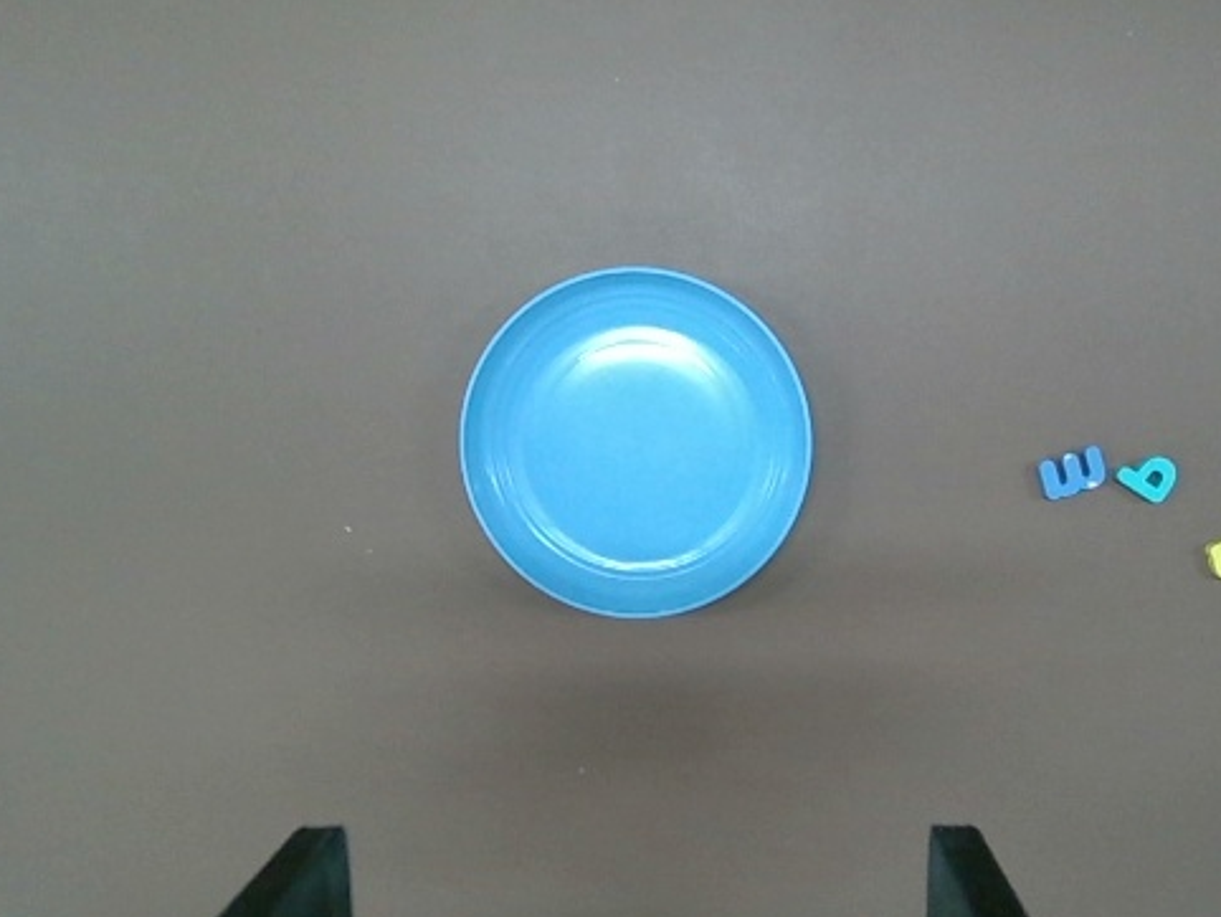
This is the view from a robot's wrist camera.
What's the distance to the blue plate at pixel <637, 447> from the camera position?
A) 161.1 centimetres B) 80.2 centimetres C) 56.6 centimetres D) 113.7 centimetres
C
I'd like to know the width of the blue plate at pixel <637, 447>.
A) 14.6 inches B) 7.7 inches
B
